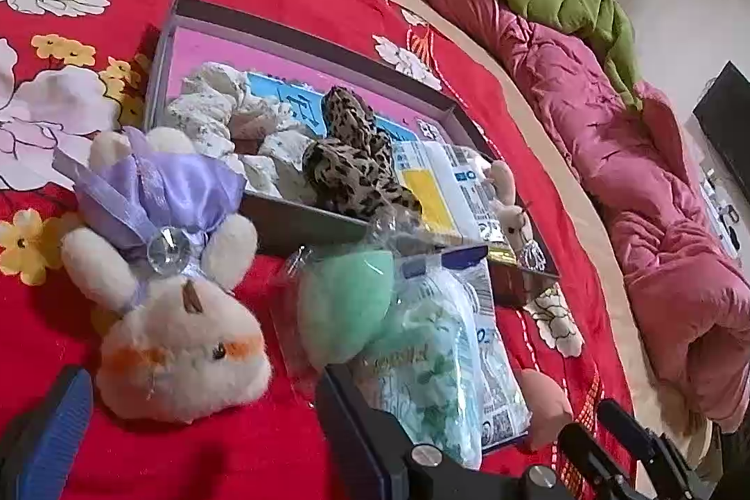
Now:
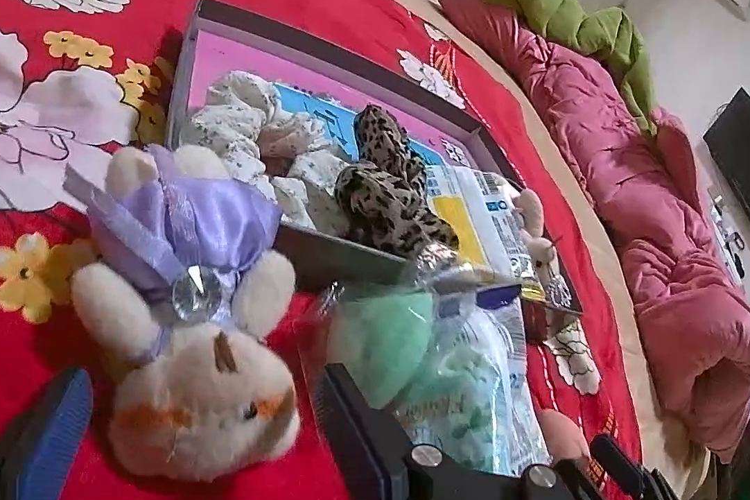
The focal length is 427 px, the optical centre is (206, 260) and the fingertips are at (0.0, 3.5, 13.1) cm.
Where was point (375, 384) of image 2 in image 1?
[342, 339]
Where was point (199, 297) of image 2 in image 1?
[170, 253]
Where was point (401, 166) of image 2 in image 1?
[365, 141]
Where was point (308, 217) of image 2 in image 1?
[275, 188]
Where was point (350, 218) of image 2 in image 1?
[316, 190]
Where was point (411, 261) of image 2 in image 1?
[372, 223]
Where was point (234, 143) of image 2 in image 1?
[205, 126]
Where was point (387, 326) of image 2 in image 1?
[351, 284]
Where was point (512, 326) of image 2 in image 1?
[479, 284]
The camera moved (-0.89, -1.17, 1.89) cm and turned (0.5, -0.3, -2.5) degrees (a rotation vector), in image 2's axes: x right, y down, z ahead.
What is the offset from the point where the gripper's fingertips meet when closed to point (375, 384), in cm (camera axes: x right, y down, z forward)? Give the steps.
In image 1: (342, 339)
Lens distortion: too large to triangulate
Depth ≈ 14.6 cm
Right of the camera ≈ 6.3 cm
Down from the camera ≈ 4.6 cm
Offset = (right, down, depth) - fingertips = (6.3, 4.6, 14.6) - (0.0, 3.5, 13.1) = (6.3, 1.1, 1.5) cm
Is that point where the fingertips would close? no
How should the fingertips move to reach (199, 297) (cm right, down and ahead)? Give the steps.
In image 1: (170, 253)
Lens distortion: small
Without the rotation = (170, 253) rotated by (-0.5, 0.3, 2.5) degrees = (173, 255)
Shift in y = 255 - 297 = -42 px
Pixels from centre = 255 - 260 = -5 px
Depth = (focal length · move down - pixels from centre · move ahead) / shift = (427 · (-1.17) - (-5) · 1.89) / (-42) = (-499.59 - (-9.45)) / (-42) = -490.14 / (-42) = 11.7 cm
Right of the camera = (x - centre x) · depth / focal length = (199 - 206) · 11.7 / 427 = -0.2 cm
Down from the camera = (y - centre y) · depth / focal length = (297 - 260) · 11.7 / 427 = 1.0 cm
Offset = (right, down, depth) - fingertips = (-0.2, 1.0, 11.7) - (0.0, 3.5, 13.1) = (-0.2, -2.5, -1.4) cm
Is that point where the fingertips would close? no
